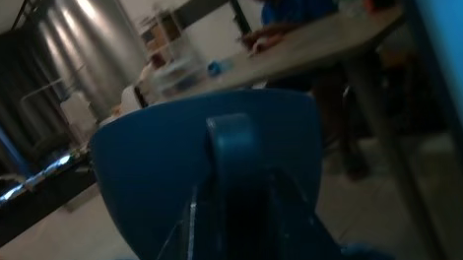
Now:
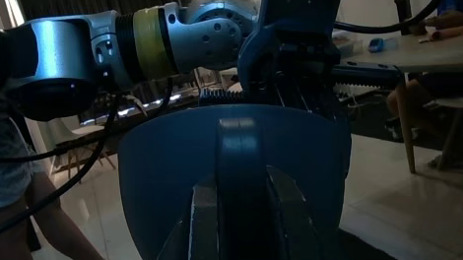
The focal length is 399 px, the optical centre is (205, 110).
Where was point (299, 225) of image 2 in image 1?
on the gripper
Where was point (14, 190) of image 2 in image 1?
out of view
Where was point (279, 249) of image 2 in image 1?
on the gripper
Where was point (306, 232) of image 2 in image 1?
on the gripper
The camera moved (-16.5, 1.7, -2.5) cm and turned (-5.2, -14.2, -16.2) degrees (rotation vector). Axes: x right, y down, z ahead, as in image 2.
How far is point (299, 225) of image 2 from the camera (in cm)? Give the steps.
Same point in image 1: it moves with the camera, so can't triangulate
Depth by eye ~ 7.6 cm
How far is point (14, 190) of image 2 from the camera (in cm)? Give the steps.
Same point in image 1: out of view, so can't triangulate
Depth by eye ~ 106.7 cm
